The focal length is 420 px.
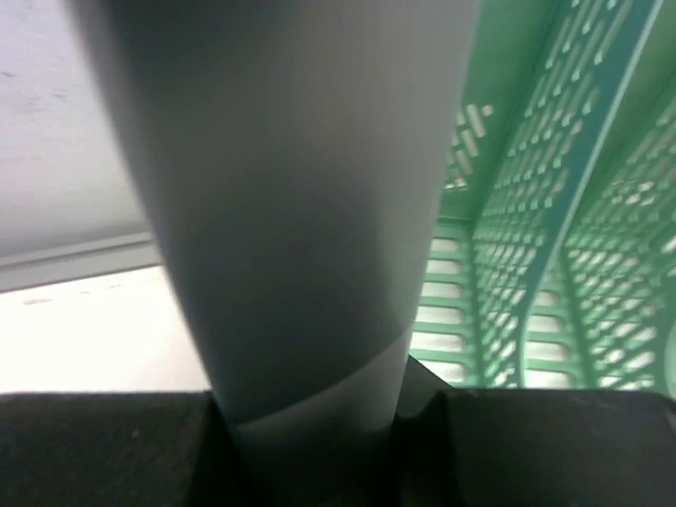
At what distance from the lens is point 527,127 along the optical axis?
22.9 centimetres

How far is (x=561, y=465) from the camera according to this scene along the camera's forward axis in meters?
0.030

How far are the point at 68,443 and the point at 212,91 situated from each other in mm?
32

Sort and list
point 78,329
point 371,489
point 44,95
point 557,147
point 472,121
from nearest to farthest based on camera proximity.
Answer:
1. point 371,489
2. point 557,147
3. point 472,121
4. point 44,95
5. point 78,329

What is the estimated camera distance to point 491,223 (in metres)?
0.289

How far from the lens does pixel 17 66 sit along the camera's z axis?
281mm

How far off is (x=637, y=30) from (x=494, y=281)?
0.576 feet

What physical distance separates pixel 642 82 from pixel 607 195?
85mm

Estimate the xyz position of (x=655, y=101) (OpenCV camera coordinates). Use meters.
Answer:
(0.176, -0.087, 0.231)

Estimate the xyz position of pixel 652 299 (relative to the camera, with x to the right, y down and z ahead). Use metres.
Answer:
(0.210, 0.029, 0.279)

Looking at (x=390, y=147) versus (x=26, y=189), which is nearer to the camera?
(x=390, y=147)

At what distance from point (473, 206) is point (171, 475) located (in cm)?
29.1

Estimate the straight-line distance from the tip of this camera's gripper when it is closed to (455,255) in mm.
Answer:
202

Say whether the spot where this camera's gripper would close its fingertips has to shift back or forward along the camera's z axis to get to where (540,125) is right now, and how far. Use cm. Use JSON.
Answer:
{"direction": "forward", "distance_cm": 7.1}

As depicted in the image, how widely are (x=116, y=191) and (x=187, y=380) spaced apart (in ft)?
0.632

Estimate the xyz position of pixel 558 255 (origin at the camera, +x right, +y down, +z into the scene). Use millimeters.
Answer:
(180, -1, 346)

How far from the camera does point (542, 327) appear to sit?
0.319 meters

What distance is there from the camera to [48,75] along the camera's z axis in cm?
29.0

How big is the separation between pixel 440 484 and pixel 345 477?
4.3 centimetres

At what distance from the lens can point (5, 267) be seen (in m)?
0.386

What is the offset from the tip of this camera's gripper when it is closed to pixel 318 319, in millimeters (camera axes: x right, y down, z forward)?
(-1, -15, -95)

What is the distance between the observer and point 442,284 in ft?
1.067

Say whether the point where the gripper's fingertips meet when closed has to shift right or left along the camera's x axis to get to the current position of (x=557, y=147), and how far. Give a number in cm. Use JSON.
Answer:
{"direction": "right", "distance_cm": 11.1}

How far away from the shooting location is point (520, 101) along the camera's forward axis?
0.224 meters

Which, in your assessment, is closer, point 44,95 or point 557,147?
point 557,147

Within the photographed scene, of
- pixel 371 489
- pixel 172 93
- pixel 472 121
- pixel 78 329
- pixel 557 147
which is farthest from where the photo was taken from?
pixel 78 329
